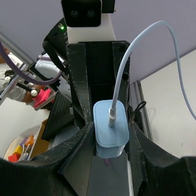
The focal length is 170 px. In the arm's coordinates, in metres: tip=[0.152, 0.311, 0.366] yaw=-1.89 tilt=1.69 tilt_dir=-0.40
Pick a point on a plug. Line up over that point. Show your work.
Plug: at (110, 128)
Spot straight below the gripper: (111, 126)
Error right in the image ~ 0.002 m
Error up in the image ~ -0.006 m
Image right, in the arm's axes = (cos(yaw), sin(yaw)) = (cos(-1.89), sin(-1.89)) = (-0.314, -0.949)
Image up, in the arm's axes = (-sin(yaw), cos(yaw)) = (0.949, -0.314)
Move = error right * image right + error up * image up = 0.002 * (-0.314, -0.949) + (-0.006) * (0.949, -0.314) = (-0.006, 0.000) m
New position = tip + move = (0.152, 0.311) + (-0.006, 0.000) = (0.146, 0.311) m
Distance to move = sqrt((-0.006)**2 + 0.000**2) = 0.006 m
Lined up before moving (within 0.02 m)? 0.006 < 0.02, so yes
